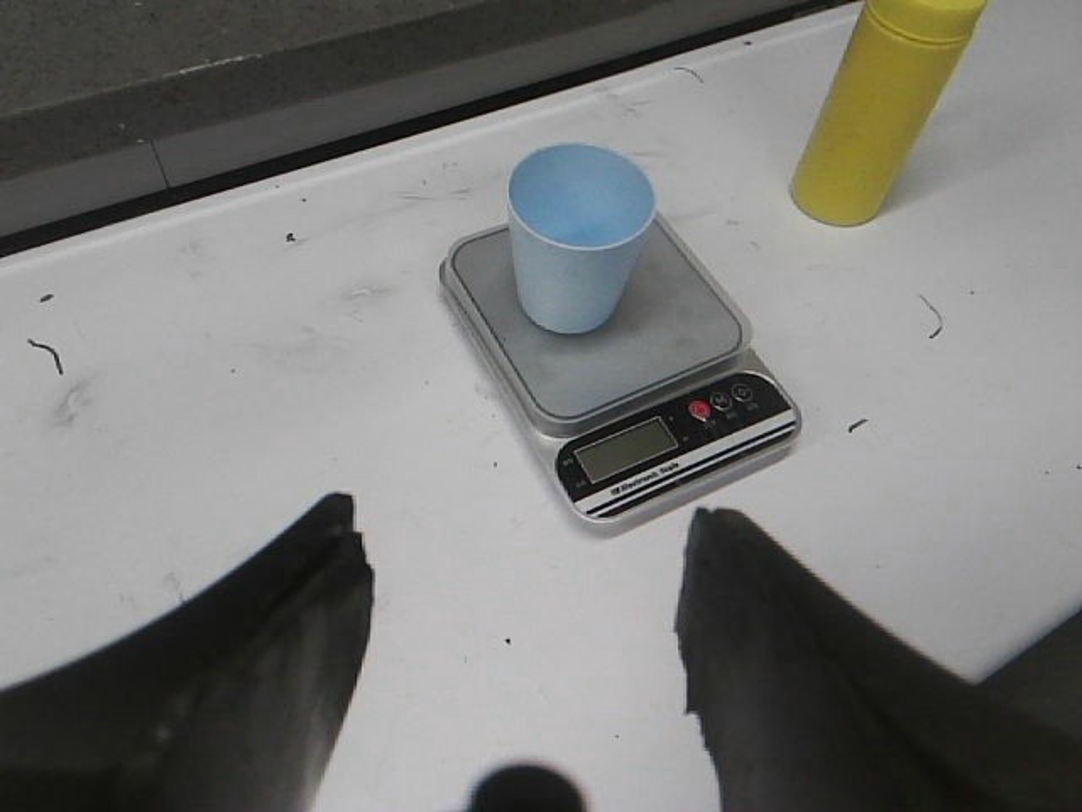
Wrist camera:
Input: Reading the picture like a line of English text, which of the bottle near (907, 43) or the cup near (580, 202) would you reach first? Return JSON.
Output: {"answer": "the cup"}
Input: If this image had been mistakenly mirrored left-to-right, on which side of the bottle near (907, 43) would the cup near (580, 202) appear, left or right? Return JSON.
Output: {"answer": "right"}
